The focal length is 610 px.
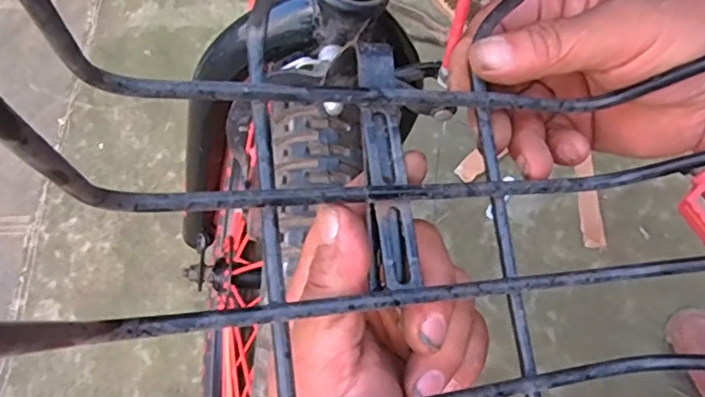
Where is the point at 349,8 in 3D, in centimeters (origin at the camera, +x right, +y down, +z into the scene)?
(-0.1, -8.5, 27.6)

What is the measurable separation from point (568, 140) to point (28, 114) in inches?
33.86

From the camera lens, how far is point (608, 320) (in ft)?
2.368

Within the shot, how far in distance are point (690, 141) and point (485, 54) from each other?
10.4cm

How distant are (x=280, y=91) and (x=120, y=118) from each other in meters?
0.772

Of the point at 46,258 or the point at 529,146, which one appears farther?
the point at 46,258

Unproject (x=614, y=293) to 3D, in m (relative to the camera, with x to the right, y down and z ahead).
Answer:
(0.309, 0.113, 0.727)

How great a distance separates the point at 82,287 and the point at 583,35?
2.401 feet

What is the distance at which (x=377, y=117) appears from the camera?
235 mm

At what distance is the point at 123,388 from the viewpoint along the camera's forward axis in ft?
2.413

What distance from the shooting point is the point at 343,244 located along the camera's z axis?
0.214 meters

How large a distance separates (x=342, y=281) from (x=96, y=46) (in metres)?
0.898

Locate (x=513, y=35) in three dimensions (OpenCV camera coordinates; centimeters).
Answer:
(6.5, -6.6, 24.9)

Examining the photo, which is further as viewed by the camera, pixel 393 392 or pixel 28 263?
pixel 28 263

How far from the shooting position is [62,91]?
3.066 feet

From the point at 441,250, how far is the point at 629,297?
56.7 cm

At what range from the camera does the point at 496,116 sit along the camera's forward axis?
0.260 meters

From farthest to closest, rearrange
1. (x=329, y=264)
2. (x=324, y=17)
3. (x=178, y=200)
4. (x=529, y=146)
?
(x=324, y=17)
(x=529, y=146)
(x=329, y=264)
(x=178, y=200)

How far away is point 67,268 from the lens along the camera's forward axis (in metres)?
0.810

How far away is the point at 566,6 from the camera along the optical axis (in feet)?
0.874

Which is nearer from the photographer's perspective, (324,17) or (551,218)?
(324,17)

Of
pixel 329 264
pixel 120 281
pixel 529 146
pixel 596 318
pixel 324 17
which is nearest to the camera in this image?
pixel 329 264

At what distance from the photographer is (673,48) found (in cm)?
23.3
